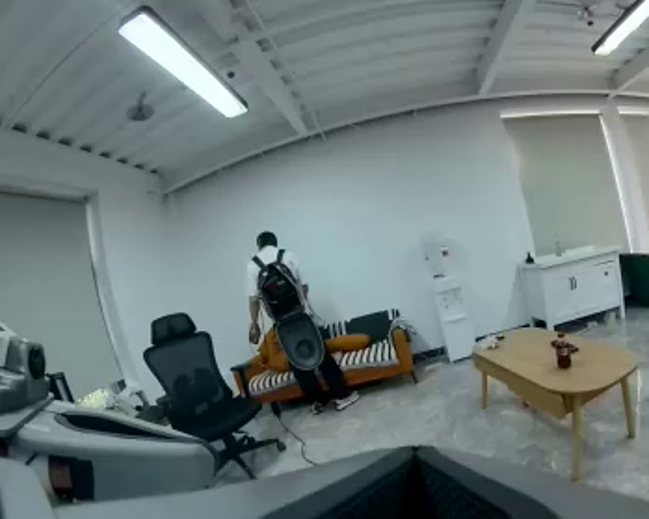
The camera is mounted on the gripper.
By my estimate, pixel (443, 229) is 9.3 feet from the camera.
In this image, the depth of pixel (296, 95) is roughly 9.1 feet.
The z-distance from the camera to pixel (629, 492) is 1.3 feet.
The 3D distance between pixel (443, 229) and pixel (296, 95) comes to 6.6 feet.
Pixel (648, 361) sits 3.3 feet from the camera.
The distance from the camera to pixel (317, 224) is 10.5 feet.
In this image, the depth of pixel (311, 192) is roughly 10.6 feet.
Pixel (317, 224) and pixel (566, 220) are 9.6 feet apart.
